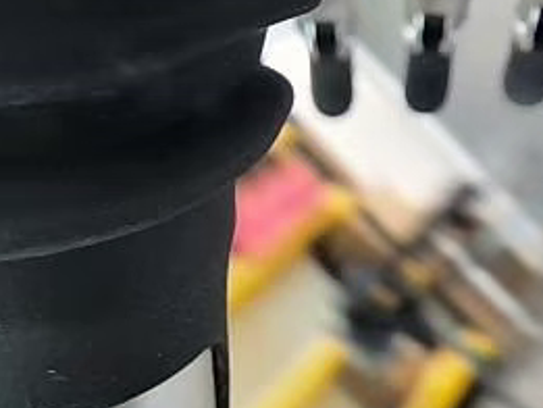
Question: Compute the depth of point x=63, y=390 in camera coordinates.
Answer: 82 mm

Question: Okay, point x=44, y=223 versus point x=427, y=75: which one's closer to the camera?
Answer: Point x=44, y=223

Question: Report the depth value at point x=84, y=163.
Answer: 60 mm

